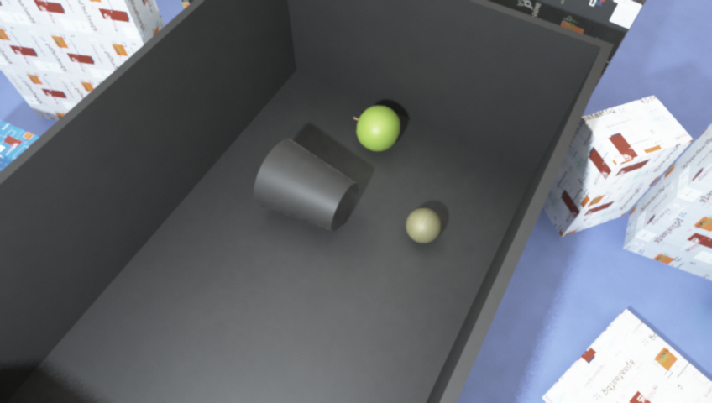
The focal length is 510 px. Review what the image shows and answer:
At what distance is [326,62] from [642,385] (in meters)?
0.558

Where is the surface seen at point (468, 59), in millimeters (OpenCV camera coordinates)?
(132, -166, 595)

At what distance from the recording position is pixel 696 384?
0.534 meters

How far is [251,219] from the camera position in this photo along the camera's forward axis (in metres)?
0.646

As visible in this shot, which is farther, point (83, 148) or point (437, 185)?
point (437, 185)

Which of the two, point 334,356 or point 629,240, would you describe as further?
point 629,240

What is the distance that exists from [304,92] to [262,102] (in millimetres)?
66

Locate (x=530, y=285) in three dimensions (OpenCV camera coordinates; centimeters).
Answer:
(20.7, 9.9, 60.5)

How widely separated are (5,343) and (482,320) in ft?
1.487

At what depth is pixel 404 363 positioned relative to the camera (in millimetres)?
555

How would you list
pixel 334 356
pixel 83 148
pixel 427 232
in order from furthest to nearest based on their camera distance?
pixel 427 232, pixel 334 356, pixel 83 148

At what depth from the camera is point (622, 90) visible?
768 millimetres

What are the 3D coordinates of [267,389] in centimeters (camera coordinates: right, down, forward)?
(-9.4, 20.0, 53.9)

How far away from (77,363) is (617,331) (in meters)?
0.592

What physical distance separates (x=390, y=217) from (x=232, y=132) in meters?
0.246

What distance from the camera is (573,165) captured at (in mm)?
571

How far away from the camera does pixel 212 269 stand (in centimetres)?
61.0

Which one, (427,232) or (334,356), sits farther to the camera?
(427,232)

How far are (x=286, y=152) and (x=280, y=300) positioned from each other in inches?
6.76

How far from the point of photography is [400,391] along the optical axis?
0.539 metres

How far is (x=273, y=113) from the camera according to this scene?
736 millimetres

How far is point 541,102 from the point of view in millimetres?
589

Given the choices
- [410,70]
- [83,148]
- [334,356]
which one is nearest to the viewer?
[83,148]
